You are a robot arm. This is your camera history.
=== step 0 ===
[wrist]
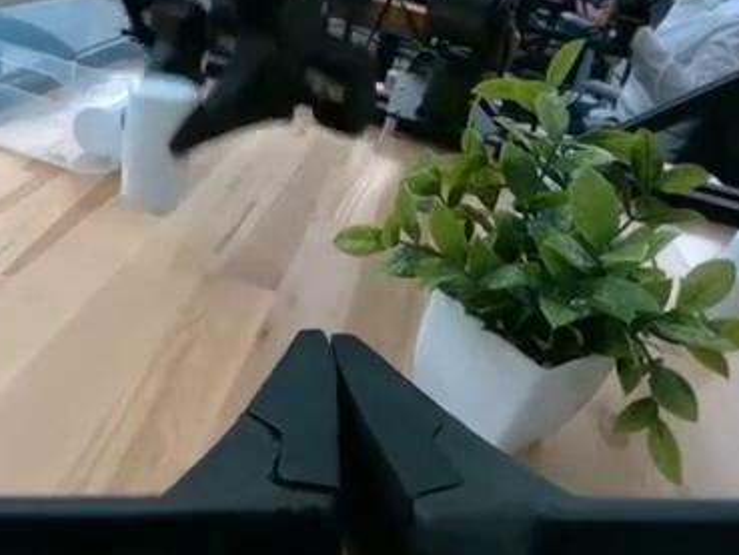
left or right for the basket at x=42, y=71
left
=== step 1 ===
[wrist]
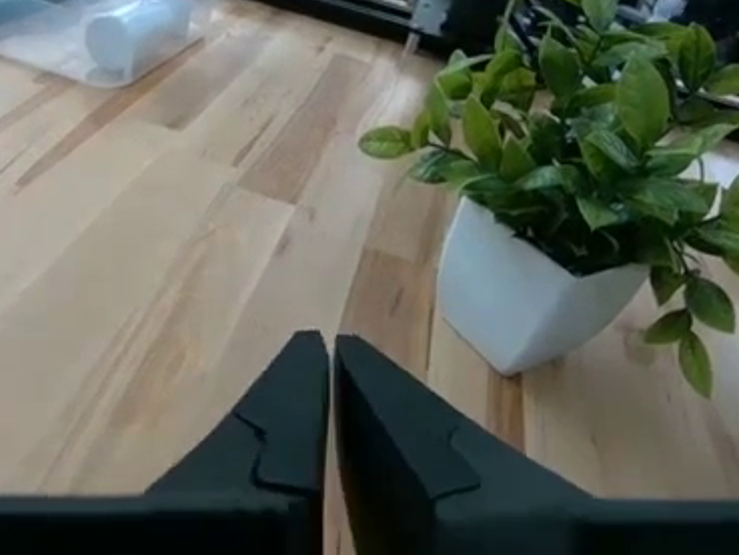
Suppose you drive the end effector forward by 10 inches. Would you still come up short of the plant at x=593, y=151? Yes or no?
No
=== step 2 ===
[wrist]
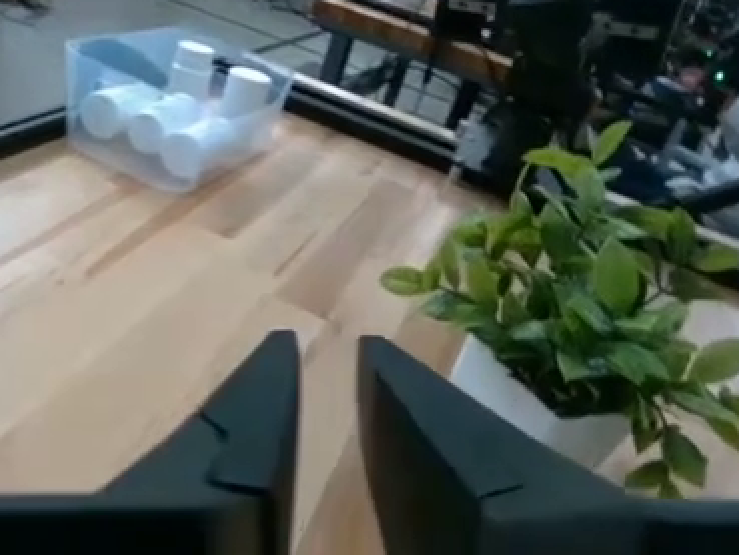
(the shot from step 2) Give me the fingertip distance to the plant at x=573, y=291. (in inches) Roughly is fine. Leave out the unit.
7
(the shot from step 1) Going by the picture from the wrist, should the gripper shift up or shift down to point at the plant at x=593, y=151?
up
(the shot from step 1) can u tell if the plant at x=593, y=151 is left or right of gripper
right
